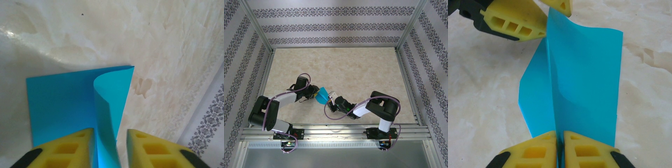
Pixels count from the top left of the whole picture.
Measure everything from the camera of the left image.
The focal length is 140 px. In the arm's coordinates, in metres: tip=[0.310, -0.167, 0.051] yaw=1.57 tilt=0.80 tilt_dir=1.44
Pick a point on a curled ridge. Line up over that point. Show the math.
Curled ridge: pixel (107, 115)
Where the gripper would land: (104, 129)
Offset right in the image ≈ 0.002 m
Offset up in the image ≈ 0.014 m
Image right, in the arm's axes = (cos(yaw), sin(yaw)) = (cos(1.57), sin(1.57)) = (0.001, 1.000)
Image up, in the arm's axes = (-sin(yaw), cos(yaw)) = (-1.000, 0.001)
Move = offset right × image right + offset up × image up = 0.002 × (0.001, 1.000) + 0.014 × (-1.000, 0.001) = (-0.014, 0.002) m
Goal = tip + move = (0.310, -0.167) + (-0.014, 0.002) = (0.296, -0.165) m
Distance to move = √((-0.014)² + 0.002²) = 0.014 m
Lined up before the move (within 0.02 m)? 0.014 < 0.02, so yes
